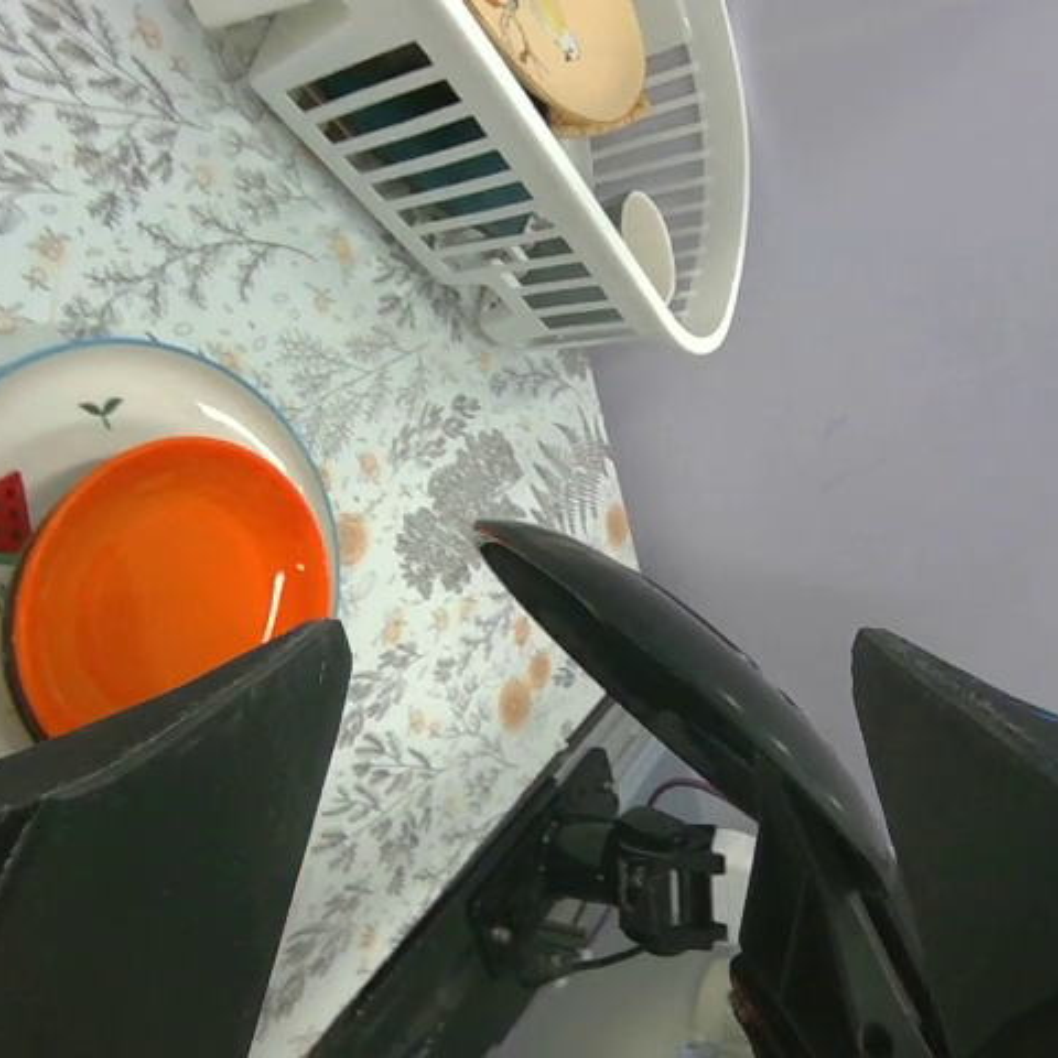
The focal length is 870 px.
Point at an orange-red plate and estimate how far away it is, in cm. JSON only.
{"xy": [184, 556], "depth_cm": 38.1}
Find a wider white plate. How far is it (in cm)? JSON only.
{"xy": [71, 406], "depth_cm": 35.7}
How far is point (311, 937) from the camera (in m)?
0.476
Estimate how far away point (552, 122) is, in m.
0.512
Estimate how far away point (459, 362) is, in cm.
61.1
